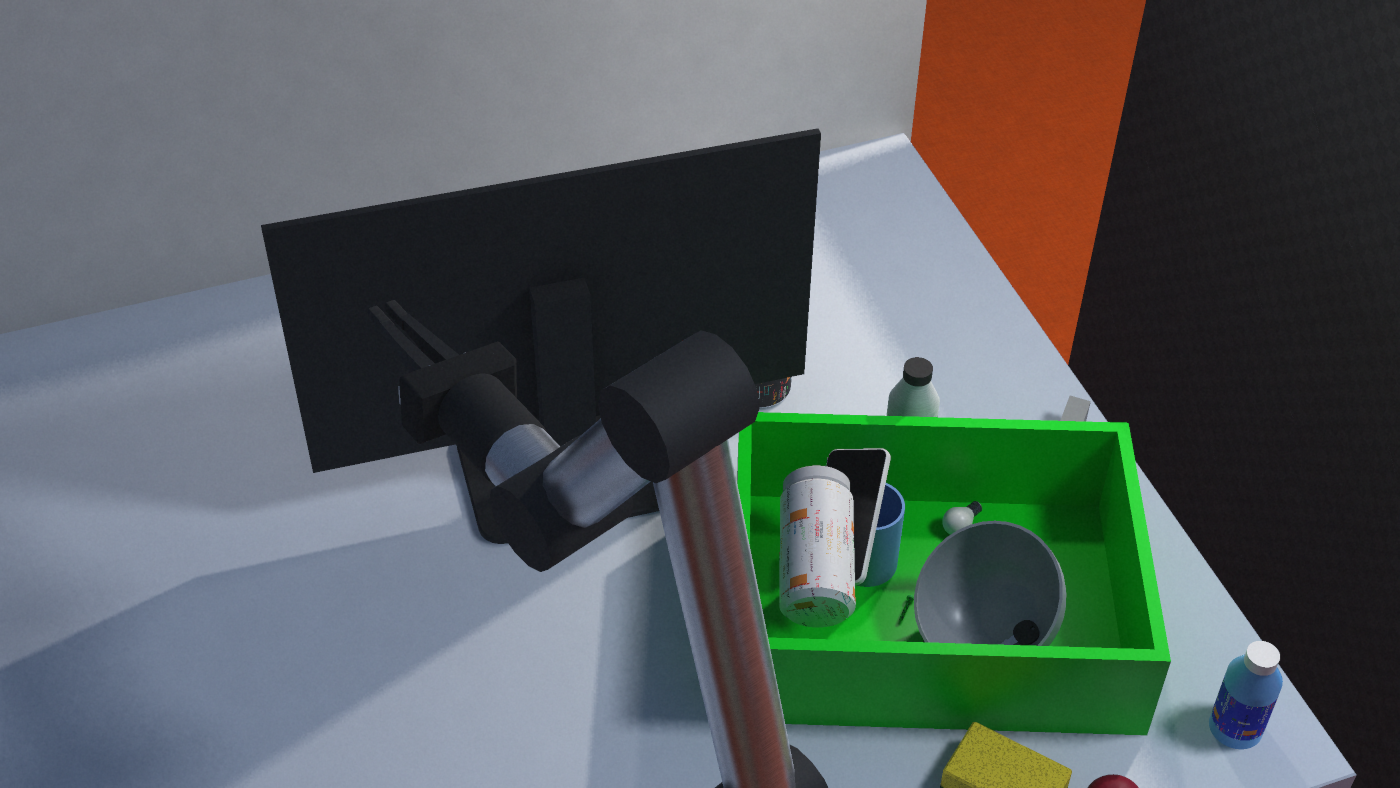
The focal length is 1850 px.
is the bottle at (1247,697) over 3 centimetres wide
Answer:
Yes
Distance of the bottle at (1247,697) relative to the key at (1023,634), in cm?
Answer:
~22 centimetres
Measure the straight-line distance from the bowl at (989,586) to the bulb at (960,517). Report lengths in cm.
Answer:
~9 centimetres
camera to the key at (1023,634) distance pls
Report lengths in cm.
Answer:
~182 centimetres
